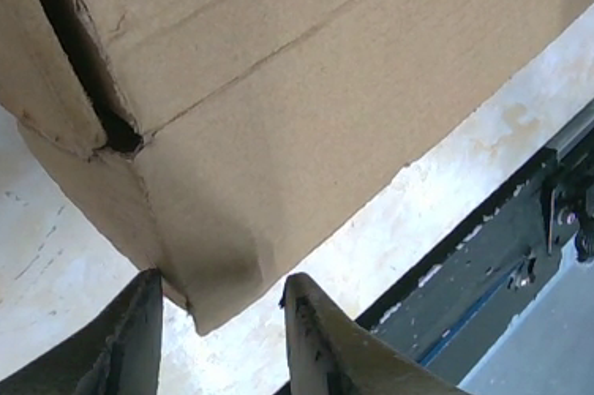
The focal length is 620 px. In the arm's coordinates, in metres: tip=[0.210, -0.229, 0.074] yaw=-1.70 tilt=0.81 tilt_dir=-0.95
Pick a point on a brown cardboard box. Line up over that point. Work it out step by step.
Brown cardboard box: pixel (225, 26)
Spot straight below the gripper: (231, 289)
Error right in the image: about -0.008 m
Error up in the image: about 0.061 m
Image right, in the arm's axes = (cos(yaw), sin(yaw)) = (cos(-1.70), sin(-1.70)) = (-0.129, -0.992)
Image up, in the arm's axes = (-sin(yaw), cos(yaw)) = (0.992, -0.129)
Move = error right * image right + error up * image up = -0.008 * (-0.129, -0.992) + 0.061 * (0.992, -0.129) = (0.062, 0.000) m
Goal = tip + move = (0.210, -0.229) + (0.062, 0.000) = (0.272, -0.229) m
Length of the move = sqrt(0.062^2 + 0.000^2) = 0.062 m
Lined up before the move (within 0.02 m)? 0.062 >= 0.02, so no
